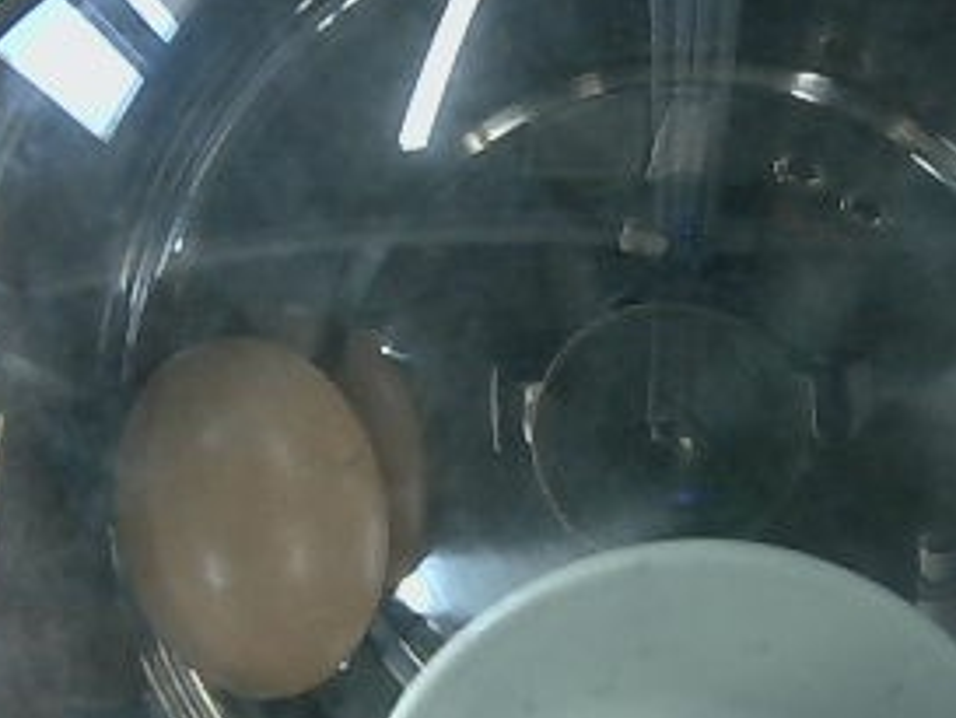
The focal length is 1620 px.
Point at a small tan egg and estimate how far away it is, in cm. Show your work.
Location: (253, 502)
Opposite edges: (252, 341), (252, 695)
Size in pixels = 695 − 341 = 354 px
True size ≈ 5.7 cm
Depth = focal length × true size ÷ size in pixels = 1620 × 5.7 ÷ 354 = 26.1 cm
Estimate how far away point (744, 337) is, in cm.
27.5
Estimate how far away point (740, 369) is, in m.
0.28
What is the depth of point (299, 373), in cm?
26.1
